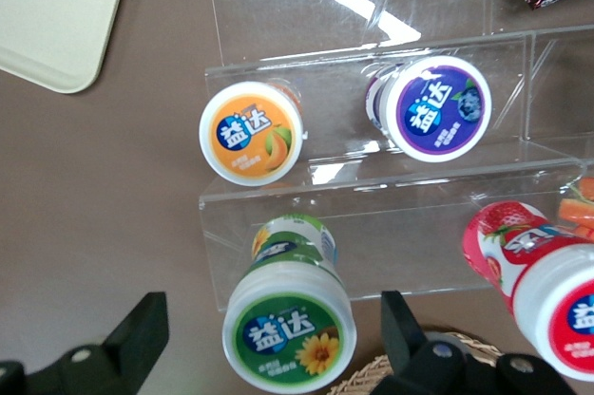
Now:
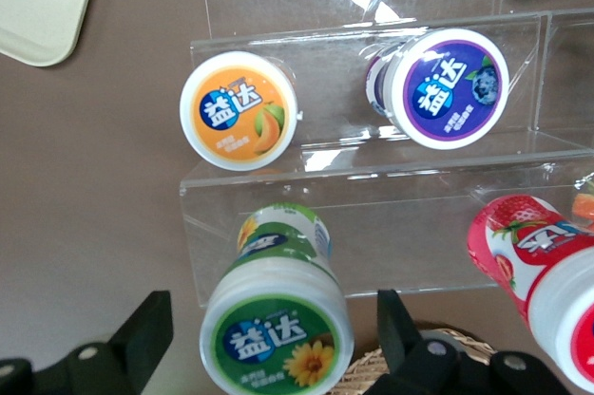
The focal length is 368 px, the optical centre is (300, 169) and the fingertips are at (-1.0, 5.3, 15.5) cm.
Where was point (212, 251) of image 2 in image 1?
[228, 259]
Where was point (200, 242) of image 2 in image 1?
[217, 251]
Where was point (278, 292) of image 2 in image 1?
[289, 291]
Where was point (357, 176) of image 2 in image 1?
[360, 187]
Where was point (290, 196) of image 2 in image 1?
[298, 207]
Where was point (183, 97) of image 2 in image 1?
[202, 122]
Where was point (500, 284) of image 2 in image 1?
[492, 284]
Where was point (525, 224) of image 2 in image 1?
[512, 228]
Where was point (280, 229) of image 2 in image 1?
[290, 237]
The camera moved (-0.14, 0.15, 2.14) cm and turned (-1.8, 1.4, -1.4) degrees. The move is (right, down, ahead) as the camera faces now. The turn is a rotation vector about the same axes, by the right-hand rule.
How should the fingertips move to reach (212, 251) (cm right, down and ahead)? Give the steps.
Same point in image 1: (228, 259)
Lens distortion: small
With the camera's turn undone = (228, 259) rotated by (1.8, -1.4, 1.4) degrees = (217, 245)
Disparity in y = 245 - 251 = -6 px, too small to triangulate
Estimated depth: about 20.9 cm
Right of the camera = (x - centre x) * depth / focal length = (212 - 300) * 20.9 / 368 = -5.0 cm
Down from the camera = (y - centre y) * depth / focal length = (251 - 169) * 20.9 / 368 = 4.7 cm
Offset = (right, down, depth) - fingertips = (-5.0, 4.7, 20.9) - (-1.0, 5.3, 15.5) = (-4.0, -0.6, 5.4) cm
Would closing now pinch that exact spot? no
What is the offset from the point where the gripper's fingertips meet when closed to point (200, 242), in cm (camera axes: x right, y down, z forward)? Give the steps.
Same point in image 1: (217, 251)
Lens distortion: small
With the camera's turn undone = (217, 251) rotated by (1.8, -1.4, 1.4) degrees = (206, 237)
Disparity in x = 206 - 200 = 6 px, too small to triangulate
Estimated depth: about 20.7 cm
Right of the camera = (x - centre x) * depth / focal length = (200 - 300) * 20.7 / 368 = -5.6 cm
Down from the camera = (y - centre y) * depth / focal length = (242 - 169) * 20.7 / 368 = 4.1 cm
Offset = (right, down, depth) - fingertips = (-5.6, 4.1, 20.7) - (-1.0, 5.3, 15.5) = (-4.6, -1.2, 5.2) cm
Would closing now pinch that exact spot? no
